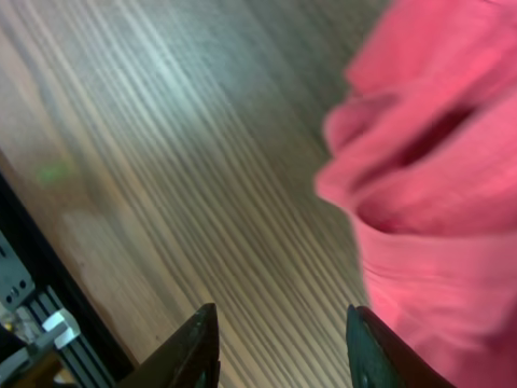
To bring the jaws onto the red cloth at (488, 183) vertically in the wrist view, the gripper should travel 1.5 centimeters up.
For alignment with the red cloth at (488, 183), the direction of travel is right.
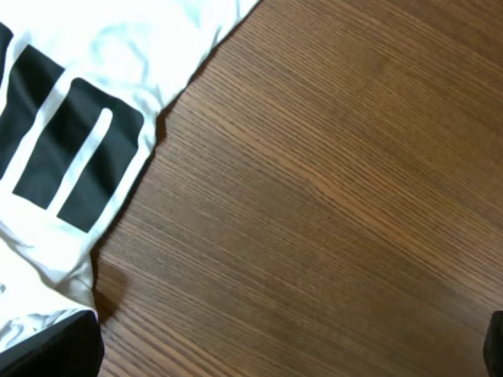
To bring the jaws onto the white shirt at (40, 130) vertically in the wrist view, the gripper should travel 0.4 centimeters up.
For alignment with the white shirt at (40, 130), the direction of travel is left.
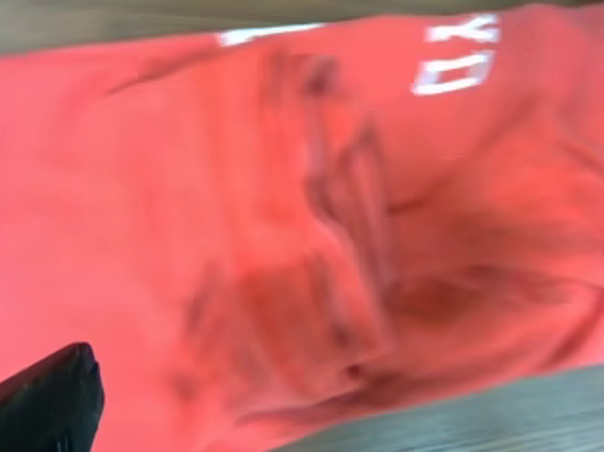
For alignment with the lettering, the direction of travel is right.
